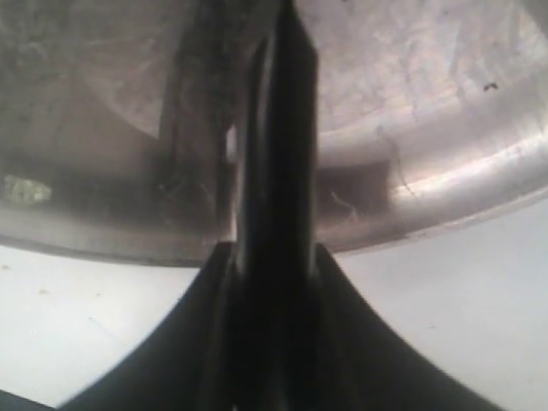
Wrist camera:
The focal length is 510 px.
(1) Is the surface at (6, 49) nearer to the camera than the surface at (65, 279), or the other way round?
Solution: The closer one is the surface at (6, 49).
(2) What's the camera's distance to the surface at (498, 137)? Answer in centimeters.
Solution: The surface at (498, 137) sits about 13.9 cm away.
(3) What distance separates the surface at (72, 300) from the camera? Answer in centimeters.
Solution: Approximately 17.5 cm.
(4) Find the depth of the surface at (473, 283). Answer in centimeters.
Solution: Somewhere near 18.7 cm.
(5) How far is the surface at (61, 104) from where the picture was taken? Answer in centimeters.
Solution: The depth is 11.8 cm.
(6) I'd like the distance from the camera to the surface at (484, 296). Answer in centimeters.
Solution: Its depth is about 19.3 cm.
